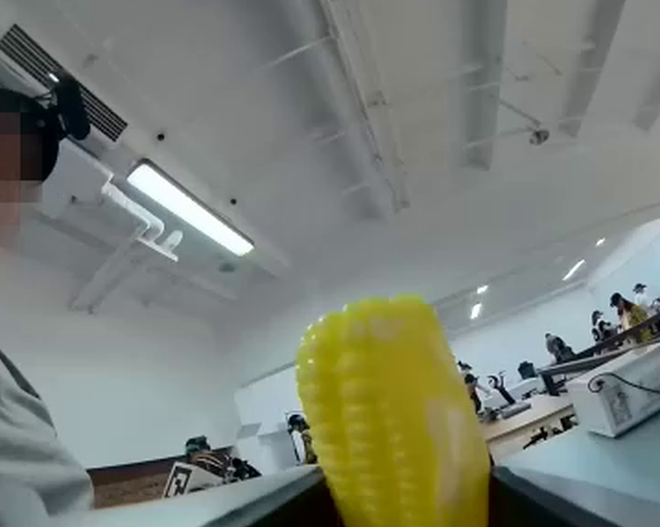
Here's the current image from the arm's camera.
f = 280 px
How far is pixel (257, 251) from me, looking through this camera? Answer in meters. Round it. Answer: Somewhere near 3.04 meters.
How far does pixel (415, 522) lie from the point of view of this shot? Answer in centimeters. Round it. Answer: Roughly 5 centimeters.
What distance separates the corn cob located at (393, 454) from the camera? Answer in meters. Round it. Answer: The depth is 0.06 meters.
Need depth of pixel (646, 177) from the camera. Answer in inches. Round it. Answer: The depth is 92 inches.
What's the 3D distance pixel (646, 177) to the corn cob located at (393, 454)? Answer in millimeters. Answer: roughly 4986 millimeters
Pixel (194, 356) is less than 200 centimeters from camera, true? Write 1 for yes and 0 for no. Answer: 0
